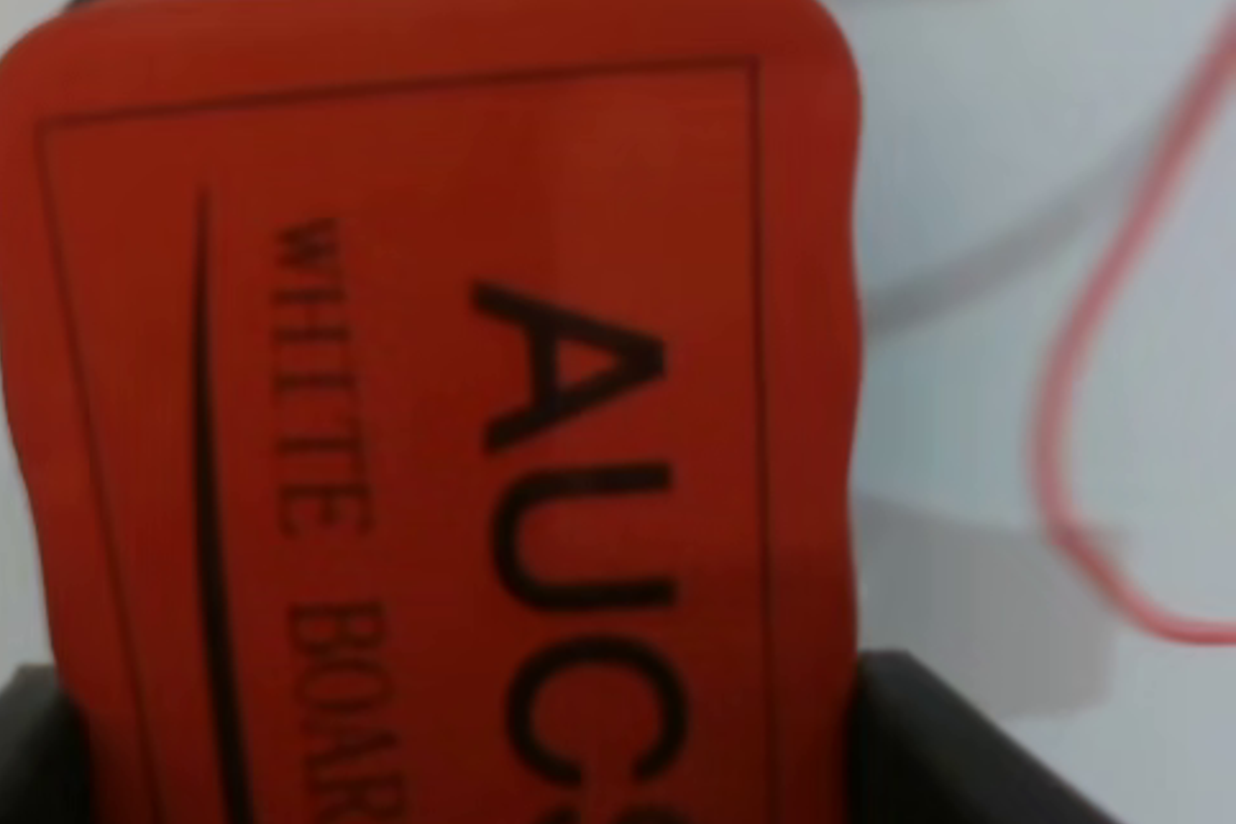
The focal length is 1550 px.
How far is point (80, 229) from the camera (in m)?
0.098
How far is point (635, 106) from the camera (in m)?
0.097
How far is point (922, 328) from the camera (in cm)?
16.3
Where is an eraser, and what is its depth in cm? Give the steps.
Pixel: (443, 418)
Edge pixels: (22, 456), (848, 448)
Span in pixels = √((848 − 22)² + (456 − 448)²) = 826 px
Physical span ≈ 5.4 cm
Distance from the camera = focal length × physical span / span in pixels = 1550 × 5.4 / 826 = 10.1 cm
